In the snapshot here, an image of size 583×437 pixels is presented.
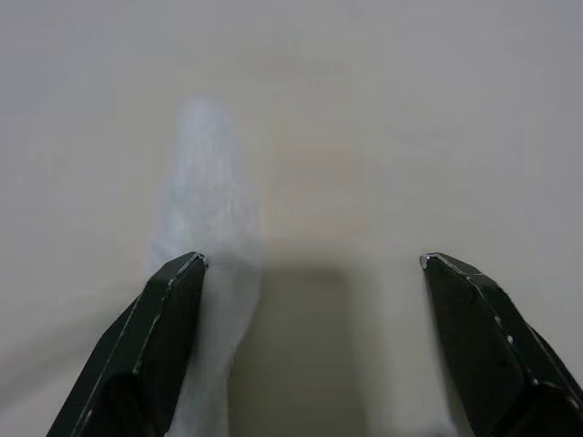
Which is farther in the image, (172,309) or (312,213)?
(312,213)

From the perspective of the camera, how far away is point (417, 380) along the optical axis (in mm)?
103

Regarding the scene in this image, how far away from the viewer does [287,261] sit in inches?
4.75

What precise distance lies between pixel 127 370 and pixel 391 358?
2.93 inches

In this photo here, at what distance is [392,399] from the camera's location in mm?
104

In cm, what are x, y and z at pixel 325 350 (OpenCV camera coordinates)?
(1.0, 4.0, 11.0)

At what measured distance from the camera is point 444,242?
0.121 m

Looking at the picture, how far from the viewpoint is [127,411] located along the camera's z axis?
0.065 metres

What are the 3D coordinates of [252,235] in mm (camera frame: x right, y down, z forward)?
(-13, 6, 123)

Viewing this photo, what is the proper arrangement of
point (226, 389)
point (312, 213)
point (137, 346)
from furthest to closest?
point (312, 213) > point (226, 389) > point (137, 346)

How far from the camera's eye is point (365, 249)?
0.124m

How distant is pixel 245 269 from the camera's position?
0.118 m

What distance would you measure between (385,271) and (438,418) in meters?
0.043

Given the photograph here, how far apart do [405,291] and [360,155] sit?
54 millimetres

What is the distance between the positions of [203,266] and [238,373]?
1.29 inches

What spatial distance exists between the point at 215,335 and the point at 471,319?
0.204ft

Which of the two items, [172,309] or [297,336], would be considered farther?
[297,336]

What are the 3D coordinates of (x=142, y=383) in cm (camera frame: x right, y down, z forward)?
(-2.7, 2.9, 6.5)

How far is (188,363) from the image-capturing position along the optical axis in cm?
8.4

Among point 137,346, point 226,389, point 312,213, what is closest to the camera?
point 137,346

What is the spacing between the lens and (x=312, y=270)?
4.73 inches

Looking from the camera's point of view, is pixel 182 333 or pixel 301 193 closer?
pixel 182 333
